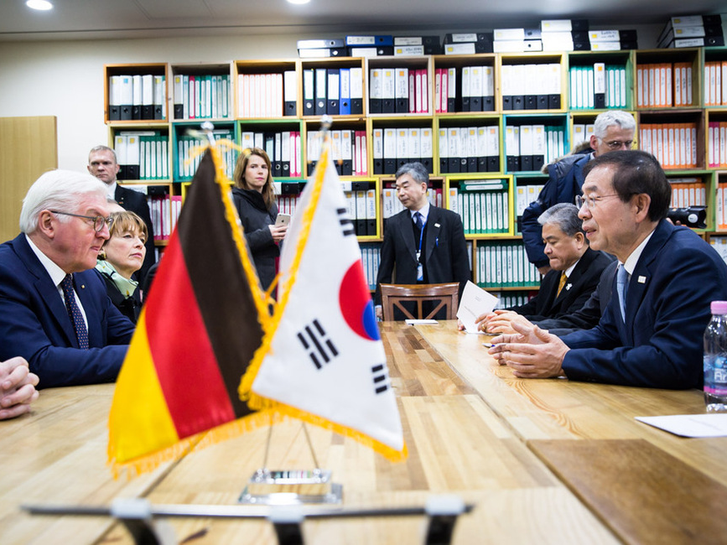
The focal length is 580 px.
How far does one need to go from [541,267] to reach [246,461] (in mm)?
3140

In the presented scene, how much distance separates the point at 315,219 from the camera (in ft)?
2.63

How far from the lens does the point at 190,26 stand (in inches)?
180

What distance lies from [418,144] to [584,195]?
8.58 ft

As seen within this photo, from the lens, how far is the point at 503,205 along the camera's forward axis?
4.40 meters

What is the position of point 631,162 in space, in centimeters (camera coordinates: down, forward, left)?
(-33, 174, -80)

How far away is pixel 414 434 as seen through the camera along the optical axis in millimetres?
1042

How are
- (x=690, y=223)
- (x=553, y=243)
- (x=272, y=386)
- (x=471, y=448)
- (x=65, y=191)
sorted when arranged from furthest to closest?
(x=553, y=243)
(x=690, y=223)
(x=65, y=191)
(x=471, y=448)
(x=272, y=386)

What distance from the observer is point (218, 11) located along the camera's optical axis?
432 centimetres

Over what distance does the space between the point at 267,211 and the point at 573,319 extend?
2.02m

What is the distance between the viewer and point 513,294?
4.56 meters

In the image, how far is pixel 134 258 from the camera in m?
2.80

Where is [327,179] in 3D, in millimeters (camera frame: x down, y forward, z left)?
(-130, 813, 51)

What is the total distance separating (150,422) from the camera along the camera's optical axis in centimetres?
74

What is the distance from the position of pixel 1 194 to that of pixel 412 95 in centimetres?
349

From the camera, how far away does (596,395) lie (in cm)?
133

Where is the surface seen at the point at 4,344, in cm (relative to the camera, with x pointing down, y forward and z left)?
(18, 144, 91)

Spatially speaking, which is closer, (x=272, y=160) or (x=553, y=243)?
(x=553, y=243)

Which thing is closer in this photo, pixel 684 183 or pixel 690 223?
pixel 690 223

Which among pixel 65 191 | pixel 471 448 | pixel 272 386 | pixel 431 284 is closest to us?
pixel 272 386

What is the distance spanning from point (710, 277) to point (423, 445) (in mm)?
918

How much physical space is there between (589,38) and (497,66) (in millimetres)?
757

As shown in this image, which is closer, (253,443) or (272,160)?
(253,443)
